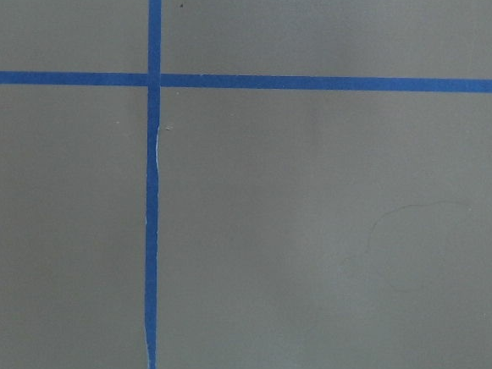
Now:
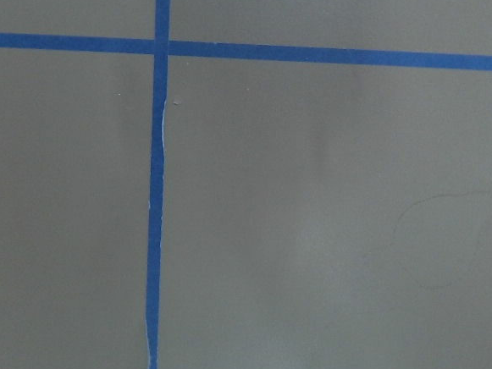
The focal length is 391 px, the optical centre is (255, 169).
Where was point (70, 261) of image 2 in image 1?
[75, 274]
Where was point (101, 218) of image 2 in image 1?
[102, 234]
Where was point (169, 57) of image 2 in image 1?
[161, 88]
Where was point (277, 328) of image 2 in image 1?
[265, 332]
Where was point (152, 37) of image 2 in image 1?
[146, 71]
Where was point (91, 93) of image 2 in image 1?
[92, 122]
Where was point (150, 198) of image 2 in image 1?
[146, 214]
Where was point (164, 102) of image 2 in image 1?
[157, 128]
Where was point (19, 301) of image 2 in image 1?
[29, 312]
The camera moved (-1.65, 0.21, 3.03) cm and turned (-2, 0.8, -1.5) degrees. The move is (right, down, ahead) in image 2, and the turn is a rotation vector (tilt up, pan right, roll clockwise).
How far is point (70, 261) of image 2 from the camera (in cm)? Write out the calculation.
Match in image 1: (75, 274)
Lens distortion: small
With the camera's turn undone = (75, 274) rotated by (2, -0.8, 1.5) degrees = (67, 255)
Parallax in y = 255 - 261 = -6 px, too small to triangulate
Estimated depth ~ 29.3 cm
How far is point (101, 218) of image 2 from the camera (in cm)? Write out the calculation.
Match in image 1: (102, 234)
Lens distortion: small
With the camera's turn undone = (102, 234) rotated by (2, -0.8, 1.5) degrees = (95, 216)
Parallax in x = 95 - 101 = -6 px, too small to triangulate
Estimated depth ~ 28.8 cm
